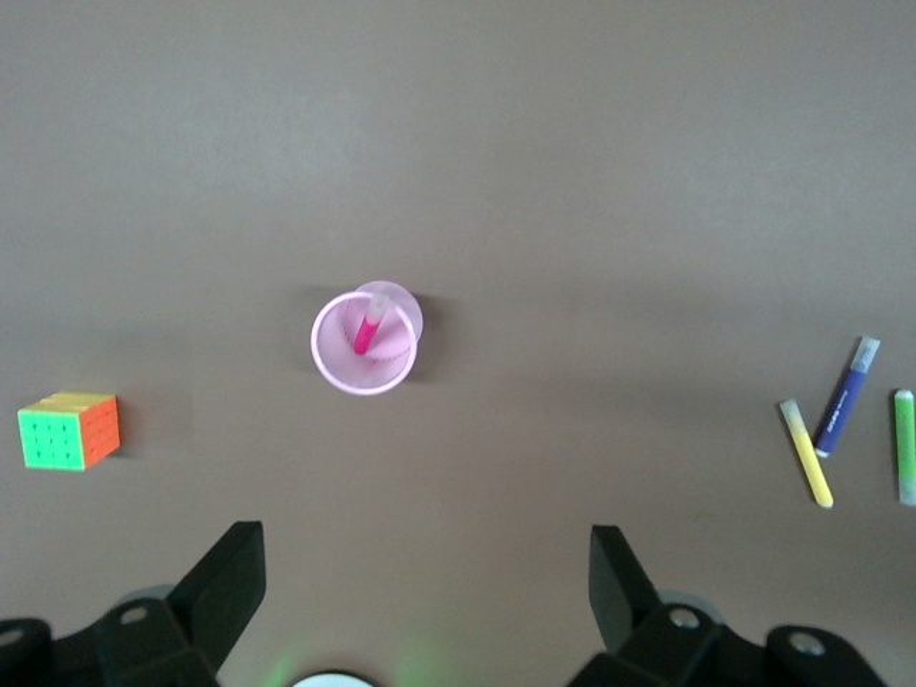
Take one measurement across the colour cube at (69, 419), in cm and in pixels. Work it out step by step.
Actual size: about 8.3 cm
Edge pixels: (69, 392), (69, 470)
Size in pixels = 470 - 392 = 78 px
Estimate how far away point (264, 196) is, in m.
0.535
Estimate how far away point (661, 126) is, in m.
0.514
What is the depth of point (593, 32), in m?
0.495
